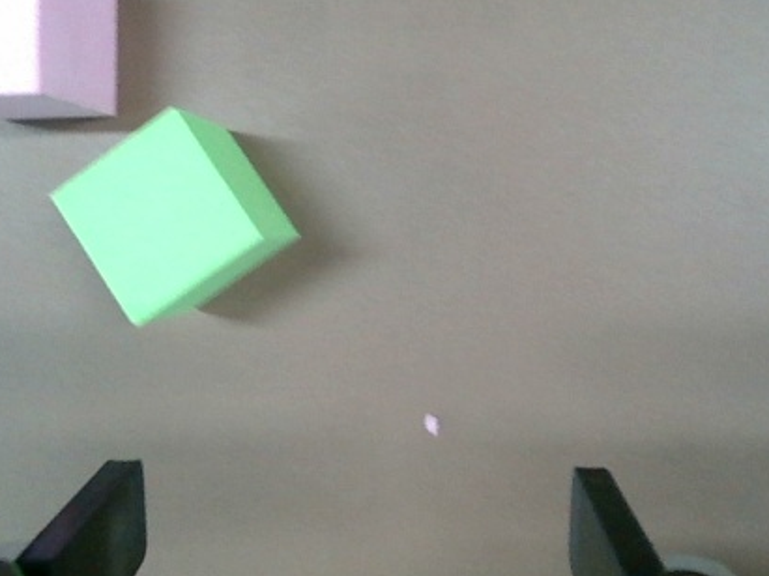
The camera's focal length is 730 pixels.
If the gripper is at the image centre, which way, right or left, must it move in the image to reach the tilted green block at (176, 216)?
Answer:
left
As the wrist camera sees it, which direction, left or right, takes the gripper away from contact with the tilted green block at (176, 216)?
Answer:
right
